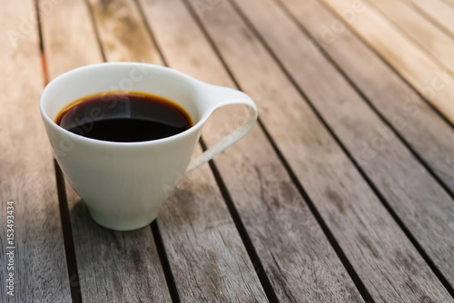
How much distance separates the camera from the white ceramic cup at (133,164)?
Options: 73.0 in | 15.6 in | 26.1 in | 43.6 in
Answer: 15.6 in
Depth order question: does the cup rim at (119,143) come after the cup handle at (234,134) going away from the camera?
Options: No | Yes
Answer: No
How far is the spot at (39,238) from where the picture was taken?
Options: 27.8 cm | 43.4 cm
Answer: 43.4 cm
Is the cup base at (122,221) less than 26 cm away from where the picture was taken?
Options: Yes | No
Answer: No
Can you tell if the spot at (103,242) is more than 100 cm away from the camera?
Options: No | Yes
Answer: No
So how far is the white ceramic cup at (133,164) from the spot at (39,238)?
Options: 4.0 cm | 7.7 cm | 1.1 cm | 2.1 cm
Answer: 7.7 cm
